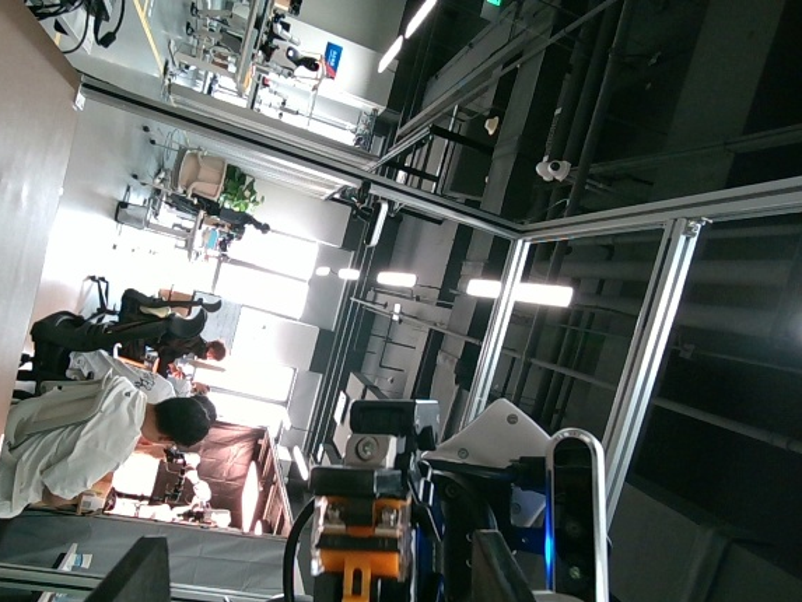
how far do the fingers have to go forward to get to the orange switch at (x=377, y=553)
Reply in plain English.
9.3 centimeters or so.

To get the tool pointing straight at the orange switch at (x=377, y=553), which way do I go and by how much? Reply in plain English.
Move 1.9 centimeters right and 4.8 centimeters down to align with the orange switch at (x=377, y=553).

